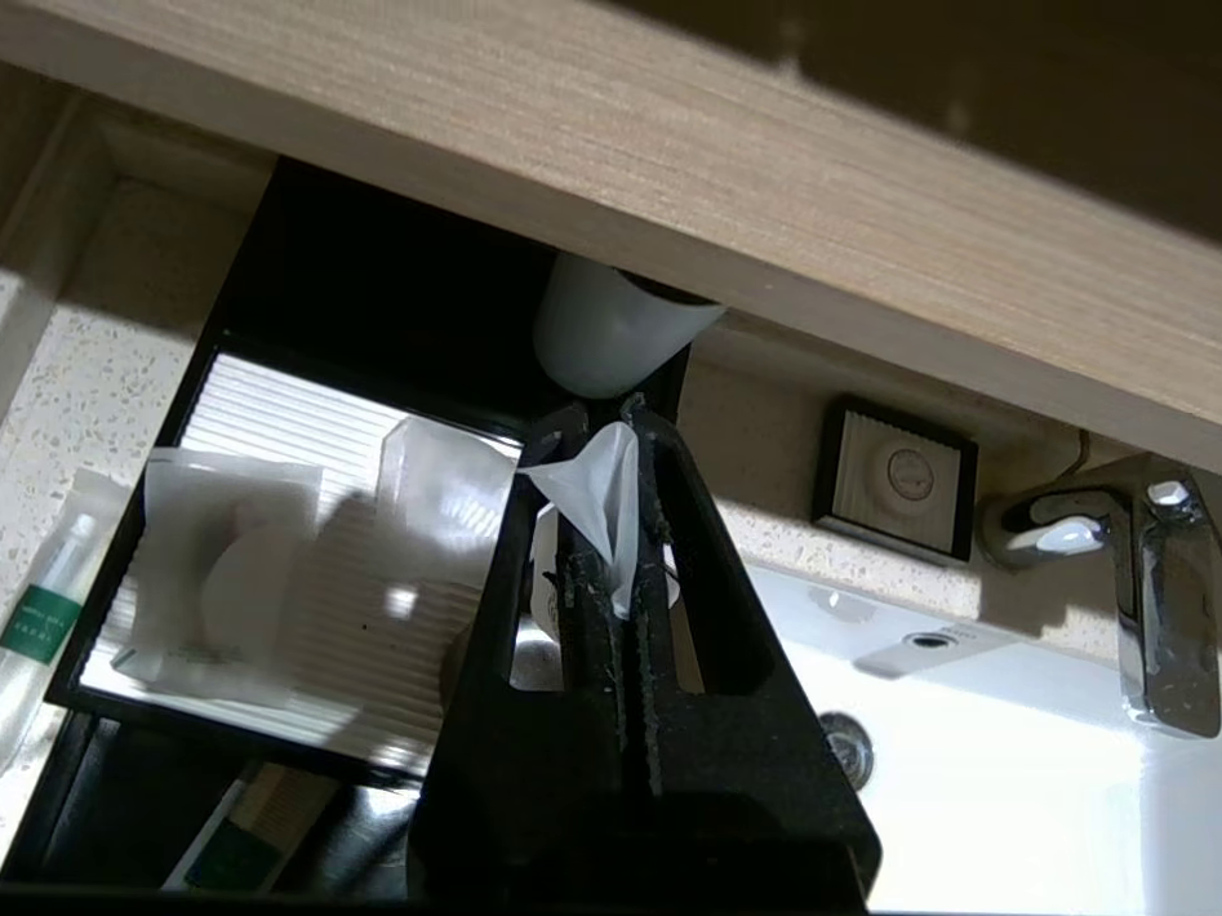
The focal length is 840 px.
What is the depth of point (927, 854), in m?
0.596
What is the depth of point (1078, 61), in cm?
20.3
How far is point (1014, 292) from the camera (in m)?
0.178
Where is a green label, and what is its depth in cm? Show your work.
Position in the image: (47, 614)
Edge pixels: (25, 655), (55, 594)
Apparent size = √((55 - 25)² + (655 - 594)²) = 68 px
Physical size ≈ 2.8 cm
Depth = focal length × physical size / apparent size = 840 × 2.8 / 68 = 34.6 cm
